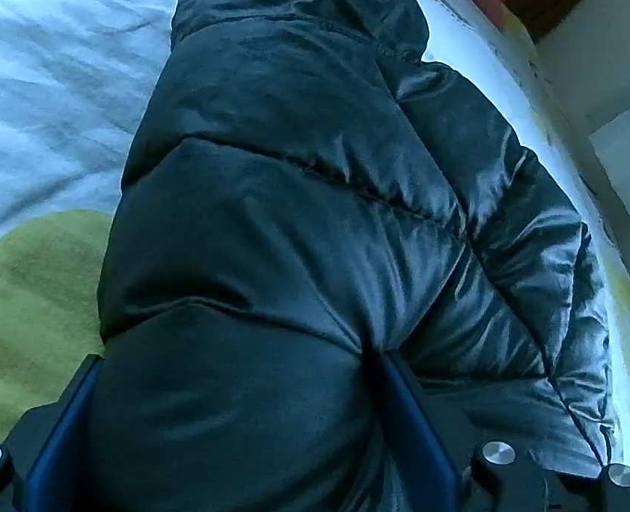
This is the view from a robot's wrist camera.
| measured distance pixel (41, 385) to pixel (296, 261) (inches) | 2.6 |
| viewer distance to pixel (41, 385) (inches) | 3.6 |
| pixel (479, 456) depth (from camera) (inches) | 2.9 |
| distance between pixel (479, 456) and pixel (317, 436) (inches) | 1.4 |
